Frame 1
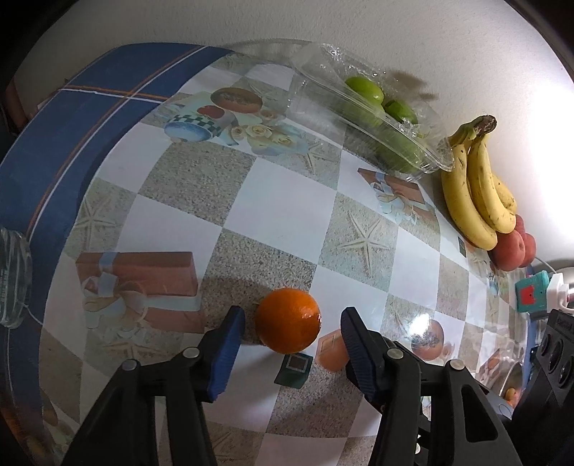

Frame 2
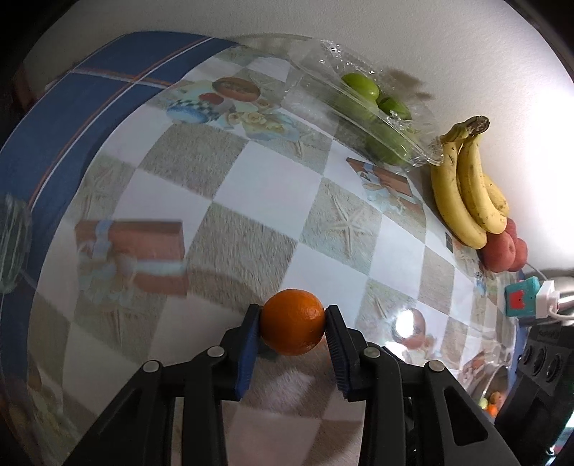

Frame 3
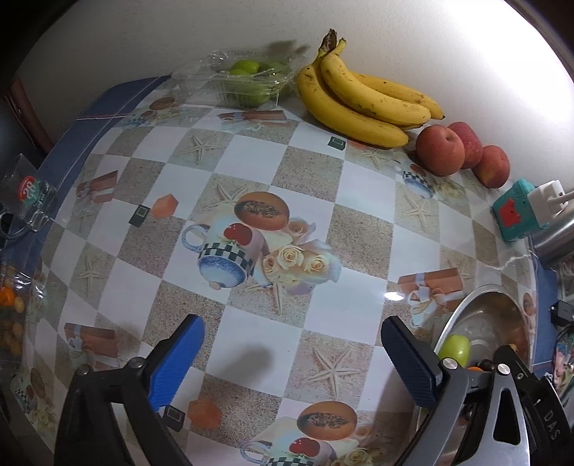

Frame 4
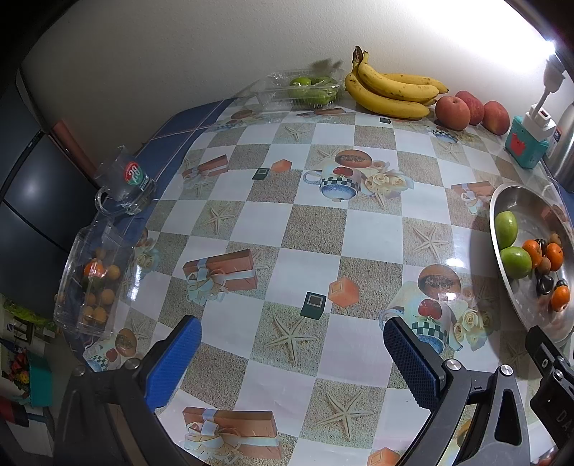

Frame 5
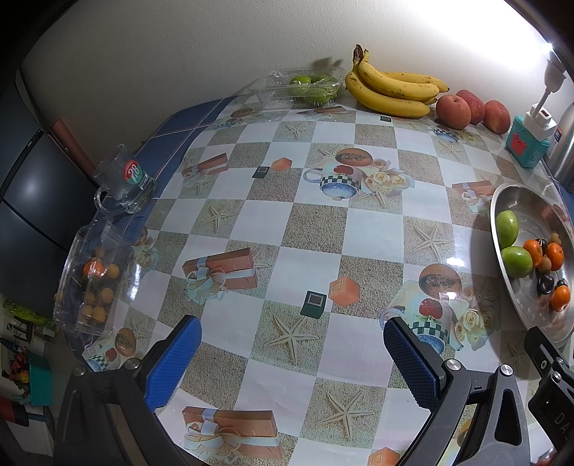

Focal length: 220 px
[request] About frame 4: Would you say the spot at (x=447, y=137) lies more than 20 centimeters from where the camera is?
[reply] yes
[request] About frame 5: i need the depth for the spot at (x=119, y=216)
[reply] 34.2 centimeters from the camera.
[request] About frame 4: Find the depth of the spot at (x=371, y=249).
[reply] About 21.9 centimeters from the camera.
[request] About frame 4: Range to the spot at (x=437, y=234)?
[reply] Depth: 21.0 centimeters.
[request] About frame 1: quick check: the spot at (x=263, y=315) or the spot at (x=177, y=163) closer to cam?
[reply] That's the spot at (x=263, y=315).
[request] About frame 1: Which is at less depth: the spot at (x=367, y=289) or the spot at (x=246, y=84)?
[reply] the spot at (x=367, y=289)
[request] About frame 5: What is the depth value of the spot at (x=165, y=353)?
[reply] About 7.1 centimeters.
